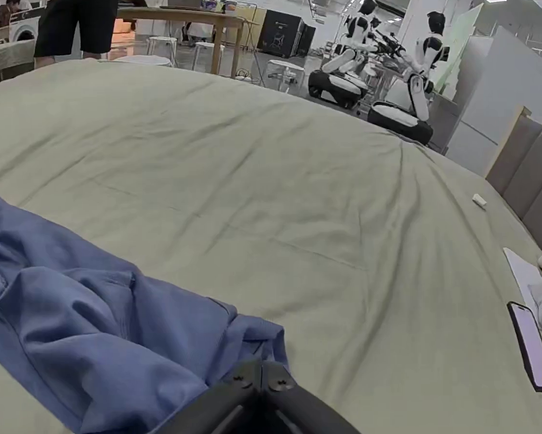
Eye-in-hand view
Input: How far away from the viewer does point [477, 361] sit, in inches?
Output: 9.2 in from the camera.
Input: Quick check: how far is point [336, 171] from point [409, 222], in inches?
Output: Estimated: 6.4 in.
Input: Point [348, 138] — depth, in inches?
Output: It's about 27.4 in away.
Input: How far into the scene is point [98, 42], counting from the camera, in inches?
Output: About 48.6 in from the camera.
